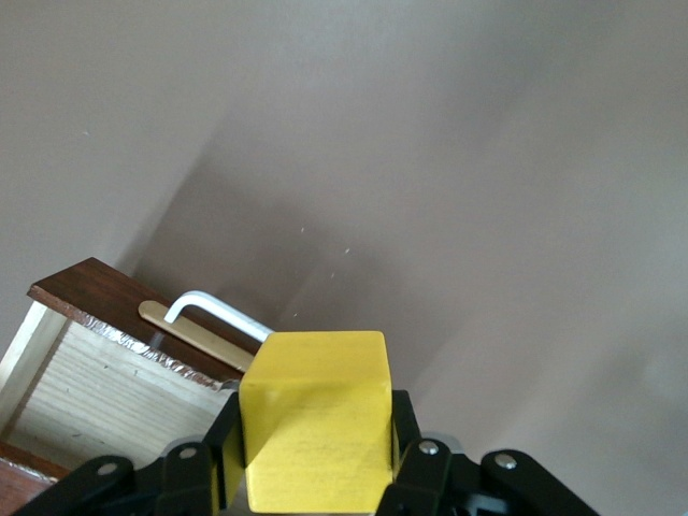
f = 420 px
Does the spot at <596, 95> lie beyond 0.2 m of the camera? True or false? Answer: True.
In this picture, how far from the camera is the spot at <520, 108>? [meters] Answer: 0.434 m.
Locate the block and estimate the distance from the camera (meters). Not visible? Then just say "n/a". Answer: <317, 414>, 0.139 m
